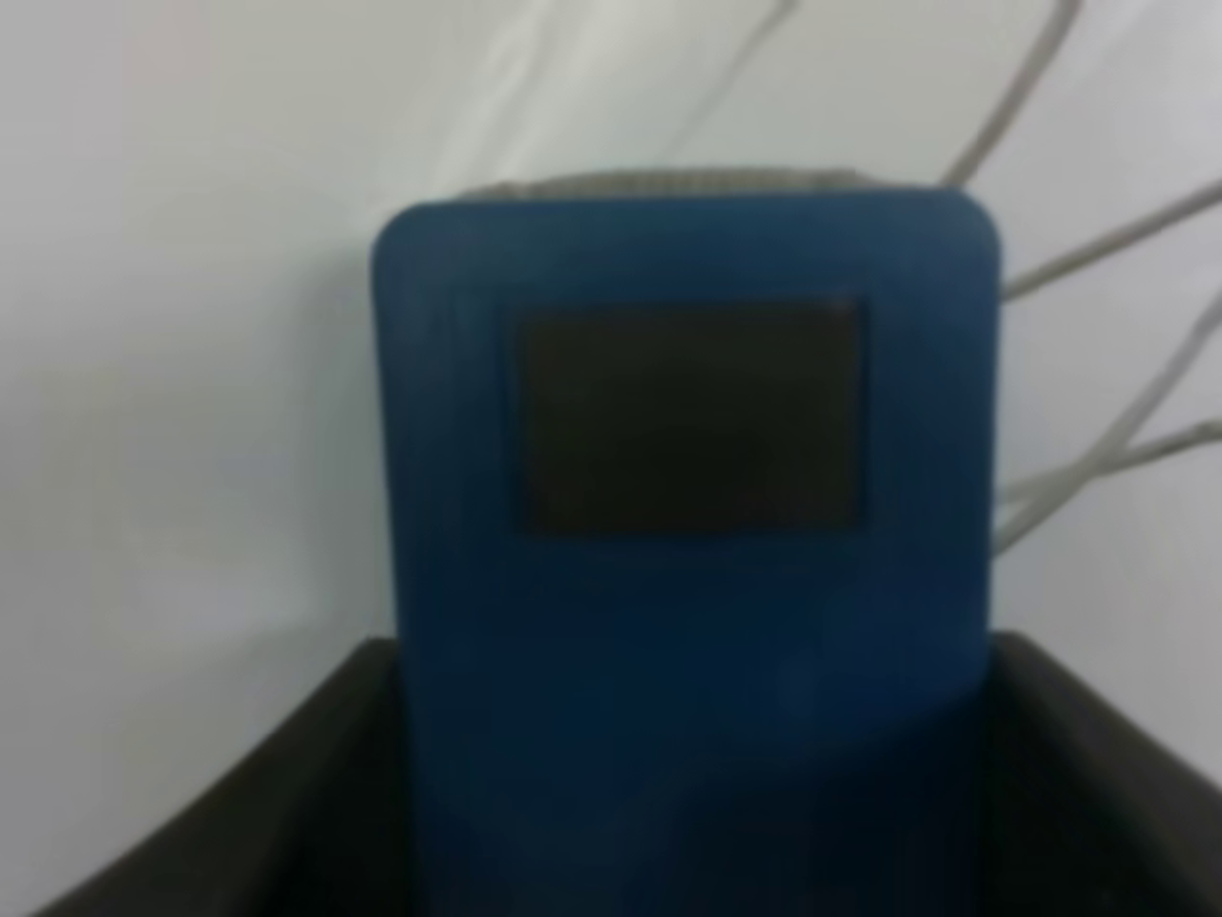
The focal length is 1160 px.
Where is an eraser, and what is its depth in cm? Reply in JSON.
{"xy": [688, 480], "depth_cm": 9.2}
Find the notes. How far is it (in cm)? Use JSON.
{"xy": [1117, 365], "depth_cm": 11.6}
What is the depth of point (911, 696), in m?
0.10
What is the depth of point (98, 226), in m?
0.11
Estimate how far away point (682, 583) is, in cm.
9.4
